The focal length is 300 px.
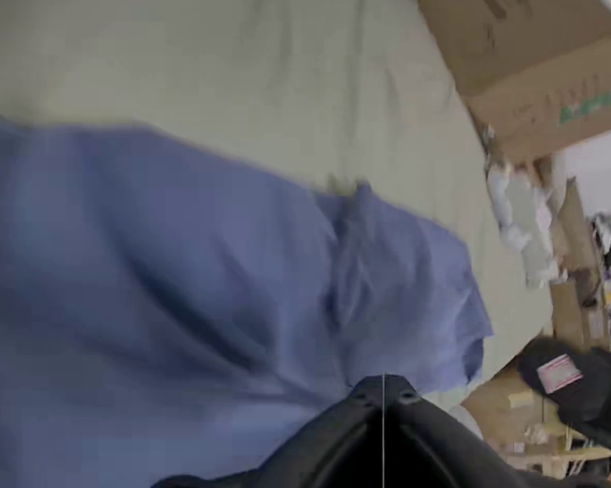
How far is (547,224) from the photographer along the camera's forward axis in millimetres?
659

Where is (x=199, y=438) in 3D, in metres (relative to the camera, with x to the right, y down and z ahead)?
(-0.056, 0.089, 0.117)

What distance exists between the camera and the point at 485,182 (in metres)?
0.518

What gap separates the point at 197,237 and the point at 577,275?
177.9cm

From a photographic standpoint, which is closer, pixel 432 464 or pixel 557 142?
pixel 432 464

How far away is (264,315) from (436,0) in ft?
3.542

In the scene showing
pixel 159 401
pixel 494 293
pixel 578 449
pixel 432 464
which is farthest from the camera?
pixel 578 449

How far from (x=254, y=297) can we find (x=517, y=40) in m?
0.829

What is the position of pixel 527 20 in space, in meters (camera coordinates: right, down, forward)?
(0.511, -0.598, 0.463)

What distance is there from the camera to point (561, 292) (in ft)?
3.438

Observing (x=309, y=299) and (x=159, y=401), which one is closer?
(x=159, y=401)

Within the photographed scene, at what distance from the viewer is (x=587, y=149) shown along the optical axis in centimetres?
153.6

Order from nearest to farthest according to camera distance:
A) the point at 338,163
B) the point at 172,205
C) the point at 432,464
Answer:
the point at 432,464 < the point at 172,205 < the point at 338,163

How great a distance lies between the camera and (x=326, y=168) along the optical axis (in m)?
0.221

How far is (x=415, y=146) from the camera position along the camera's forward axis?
13.15 inches

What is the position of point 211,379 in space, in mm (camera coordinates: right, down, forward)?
(-49, 64, 132)

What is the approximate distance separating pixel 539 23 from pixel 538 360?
820mm

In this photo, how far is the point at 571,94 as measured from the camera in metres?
0.504

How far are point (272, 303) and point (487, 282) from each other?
1.180 ft

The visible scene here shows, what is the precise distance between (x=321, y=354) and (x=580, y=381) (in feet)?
0.529

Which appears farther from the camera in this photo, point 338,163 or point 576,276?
point 576,276

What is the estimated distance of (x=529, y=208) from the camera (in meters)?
0.591

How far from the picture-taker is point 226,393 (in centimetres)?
13.3
